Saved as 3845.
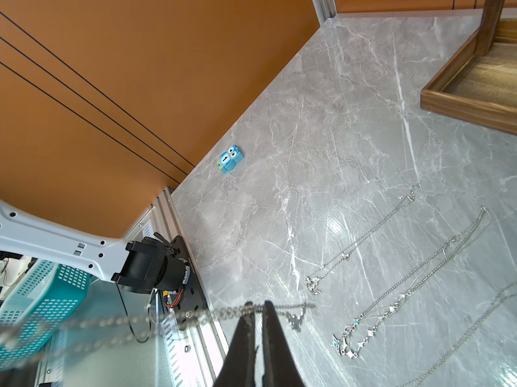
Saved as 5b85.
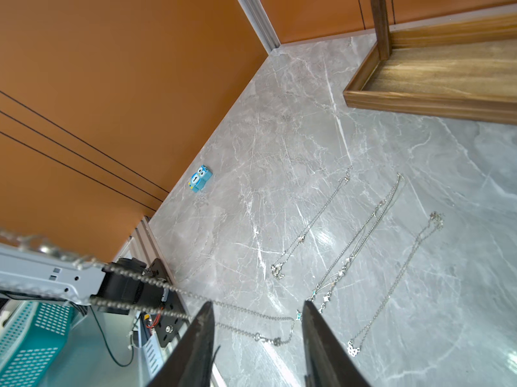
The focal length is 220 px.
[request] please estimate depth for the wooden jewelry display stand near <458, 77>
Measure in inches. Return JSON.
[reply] {"answer_in": 13.5}
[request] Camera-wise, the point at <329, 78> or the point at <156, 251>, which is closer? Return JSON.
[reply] {"answer": "point at <329, 78>"}
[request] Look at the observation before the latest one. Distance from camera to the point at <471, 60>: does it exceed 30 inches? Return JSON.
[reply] {"answer": false}
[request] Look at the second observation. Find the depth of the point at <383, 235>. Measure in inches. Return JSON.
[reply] {"answer_in": 12.0}
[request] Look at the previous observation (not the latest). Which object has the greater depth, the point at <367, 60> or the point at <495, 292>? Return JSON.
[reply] {"answer": "point at <367, 60>"}
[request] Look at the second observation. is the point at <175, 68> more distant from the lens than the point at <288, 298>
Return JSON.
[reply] {"answer": true}
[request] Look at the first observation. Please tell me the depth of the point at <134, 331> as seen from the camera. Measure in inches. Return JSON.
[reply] {"answer_in": 19.8}
